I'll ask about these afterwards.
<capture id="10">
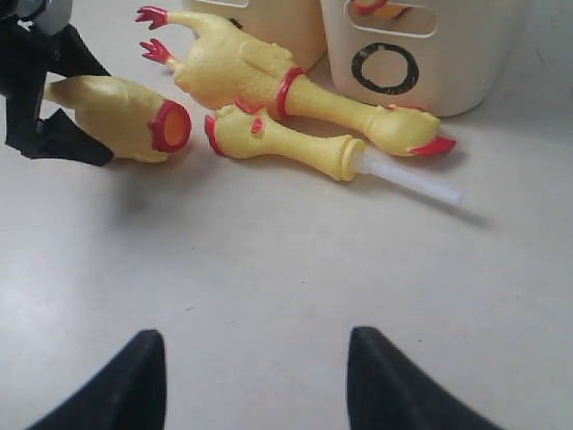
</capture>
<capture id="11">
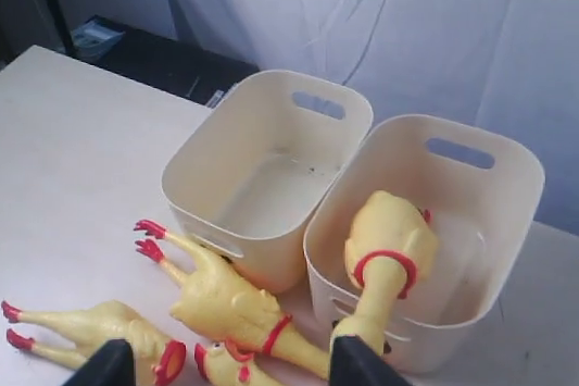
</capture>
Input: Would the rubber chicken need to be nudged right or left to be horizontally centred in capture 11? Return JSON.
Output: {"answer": "left"}
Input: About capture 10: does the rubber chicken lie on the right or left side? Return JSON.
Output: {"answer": "left"}
